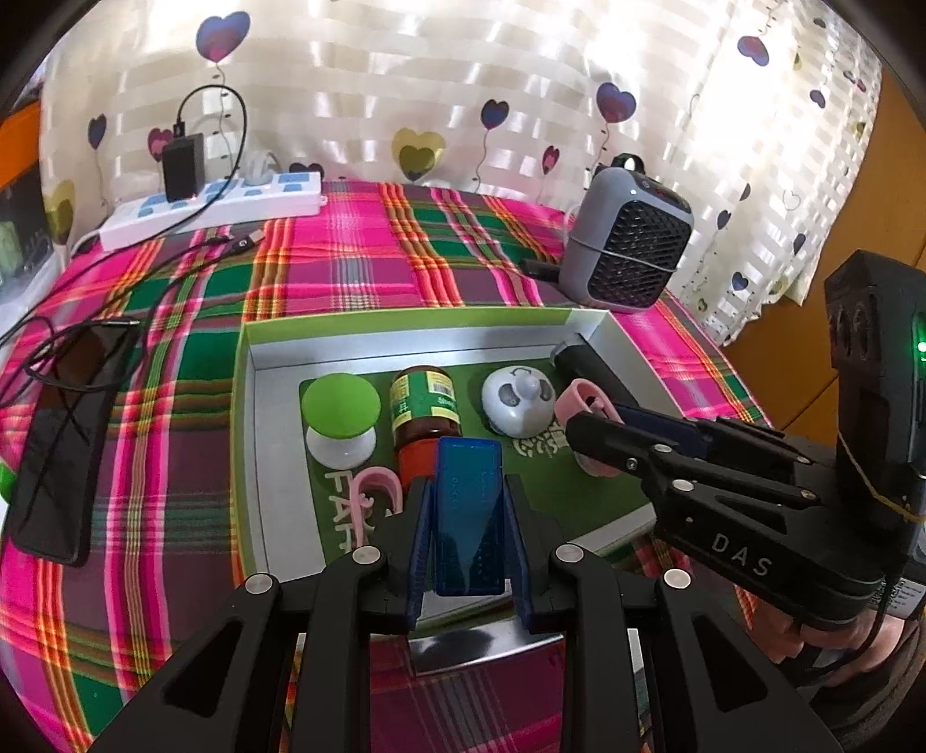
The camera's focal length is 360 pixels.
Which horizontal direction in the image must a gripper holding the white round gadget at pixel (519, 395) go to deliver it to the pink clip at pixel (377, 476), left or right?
left
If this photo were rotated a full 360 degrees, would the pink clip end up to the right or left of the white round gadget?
left
